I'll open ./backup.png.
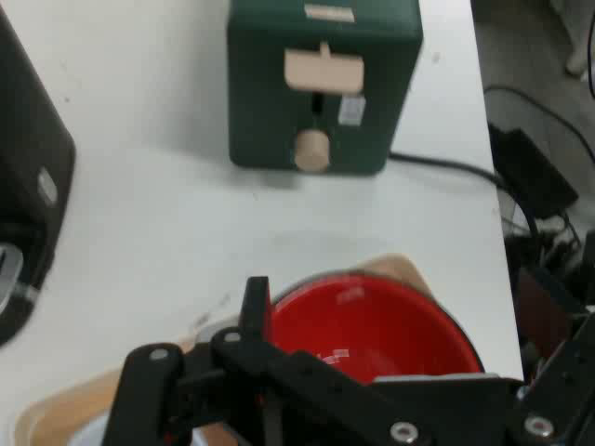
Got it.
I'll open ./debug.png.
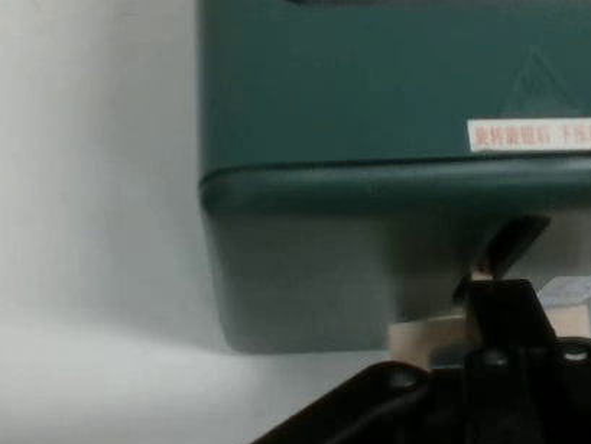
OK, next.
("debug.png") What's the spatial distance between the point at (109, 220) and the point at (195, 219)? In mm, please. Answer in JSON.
{"answer_mm": 30}
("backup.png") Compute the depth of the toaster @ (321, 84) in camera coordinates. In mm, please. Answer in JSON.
{"answer_mm": 347}
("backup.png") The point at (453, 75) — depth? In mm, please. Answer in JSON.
{"answer_mm": 563}
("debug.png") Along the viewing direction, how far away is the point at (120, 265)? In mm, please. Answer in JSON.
{"answer_mm": 305}
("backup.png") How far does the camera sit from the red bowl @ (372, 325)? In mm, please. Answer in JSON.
{"answer_mm": 382}
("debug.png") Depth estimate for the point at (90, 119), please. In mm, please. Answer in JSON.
{"answer_mm": 324}
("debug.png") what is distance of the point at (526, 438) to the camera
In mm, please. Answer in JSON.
{"answer_mm": 116}
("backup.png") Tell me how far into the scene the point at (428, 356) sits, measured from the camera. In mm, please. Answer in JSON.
{"answer_mm": 372}
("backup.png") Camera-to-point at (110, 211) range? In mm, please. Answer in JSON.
{"answer_mm": 448}
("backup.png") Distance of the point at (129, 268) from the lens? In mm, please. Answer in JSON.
{"answer_mm": 424}
